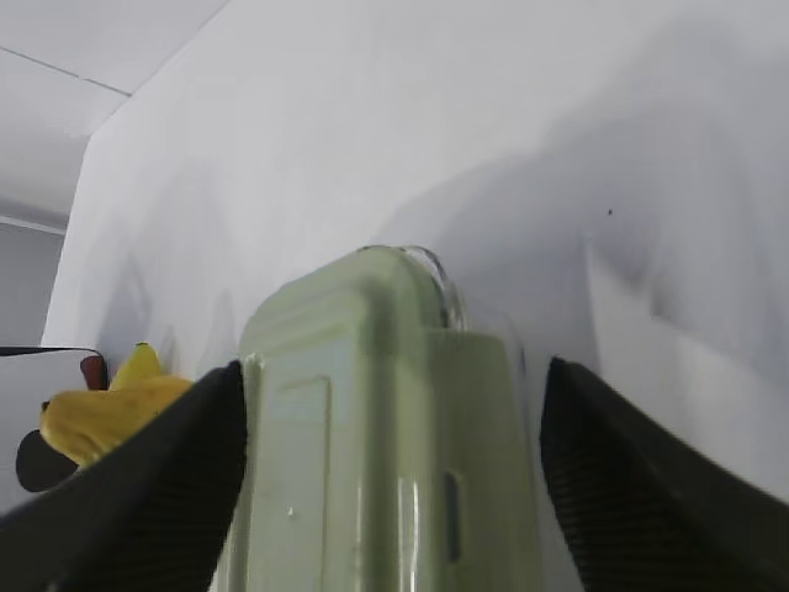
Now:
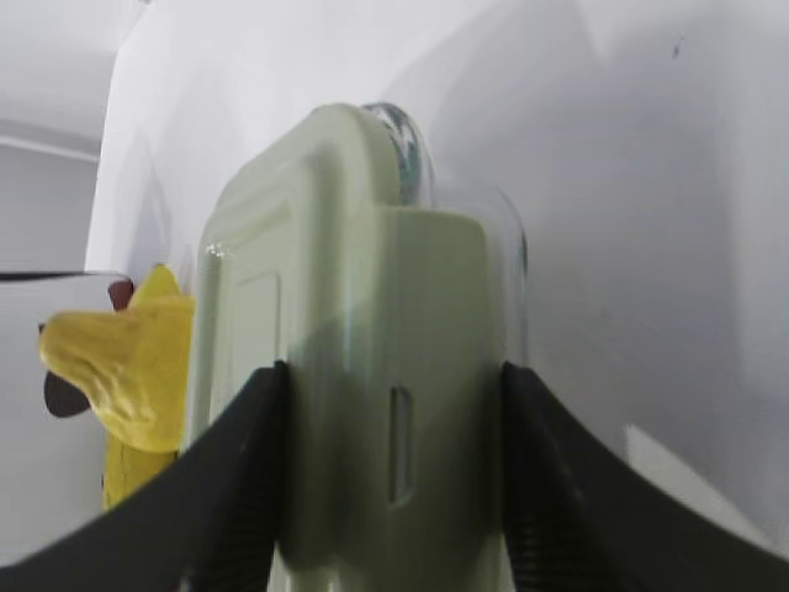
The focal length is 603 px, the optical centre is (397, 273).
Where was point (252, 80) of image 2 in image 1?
[243, 182]
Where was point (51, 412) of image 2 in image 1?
[21, 484]
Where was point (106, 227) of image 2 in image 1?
[71, 304]
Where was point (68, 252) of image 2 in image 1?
[19, 324]
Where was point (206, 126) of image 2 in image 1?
[192, 217]
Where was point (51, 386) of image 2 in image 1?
[24, 463]
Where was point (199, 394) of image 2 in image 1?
hidden
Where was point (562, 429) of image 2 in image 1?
on the gripper
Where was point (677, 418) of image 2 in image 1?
hidden
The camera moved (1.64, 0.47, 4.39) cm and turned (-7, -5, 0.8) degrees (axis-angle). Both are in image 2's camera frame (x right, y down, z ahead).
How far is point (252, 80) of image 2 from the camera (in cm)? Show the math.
Match in image 1: (243, 182)
Lens distortion: small
With the camera's turn undone = (243, 182) rotated by (7, 5, -0.8) degrees = (293, 109)
Shift in x = 293 − 252 = 41 px
Pixels from centre = 293 − 397 = -104 px
Depth = (focal length × move right − pixels from centre × move ahead) ÷ shift = (603 × 1.64 − (-104) × 4.39) ÷ 41 = (988.92 − (-456.56)) ÷ 41 = 1445.48 ÷ 41 = 35.3 cm
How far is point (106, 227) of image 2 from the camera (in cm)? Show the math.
Match in image 1: (71, 304)
Lens distortion: small
With the camera's turn undone = (71, 304) rotated by (7, 5, -0.8) degrees = (136, 234)
Shift in x = 136 − 106 = 30 px
Pixels from centre = 136 − 397 = -261 px
Depth = (focal length × move right − pixels from centre × move ahead) ÷ shift = (603 × 1.64 − (-261) × 4.39) ÷ 30 = (988.92 − (-1145.79)) ÷ 30 = 2134.71 ÷ 30 = 71.2 cm
